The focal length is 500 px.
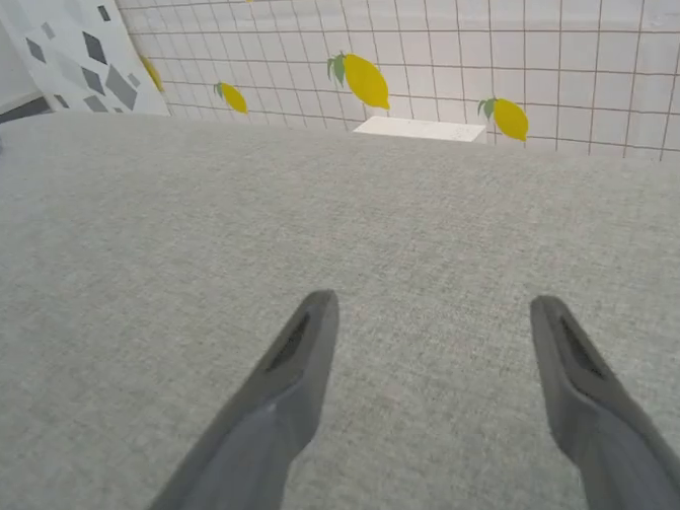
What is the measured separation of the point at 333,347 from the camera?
10.0 cm

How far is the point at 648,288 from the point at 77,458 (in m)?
0.16

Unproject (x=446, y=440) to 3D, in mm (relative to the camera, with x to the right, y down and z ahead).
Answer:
(24, 42, 110)

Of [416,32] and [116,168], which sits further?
[416,32]

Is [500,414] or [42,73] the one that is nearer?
[500,414]

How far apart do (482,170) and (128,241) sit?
0.15 m

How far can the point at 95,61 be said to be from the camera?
1.28 metres

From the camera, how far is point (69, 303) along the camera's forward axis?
0.19 metres

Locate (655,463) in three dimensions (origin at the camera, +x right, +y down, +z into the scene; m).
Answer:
(0.042, 0.028, 0.060)

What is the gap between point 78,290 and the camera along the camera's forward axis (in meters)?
0.20

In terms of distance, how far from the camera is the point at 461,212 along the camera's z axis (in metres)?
0.19

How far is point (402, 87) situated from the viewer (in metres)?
0.83

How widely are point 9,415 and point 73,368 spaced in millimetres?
19

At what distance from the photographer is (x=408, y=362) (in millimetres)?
131

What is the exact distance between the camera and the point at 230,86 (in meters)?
1.08

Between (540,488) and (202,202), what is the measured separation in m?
0.19

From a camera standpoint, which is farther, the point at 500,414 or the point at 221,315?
the point at 221,315
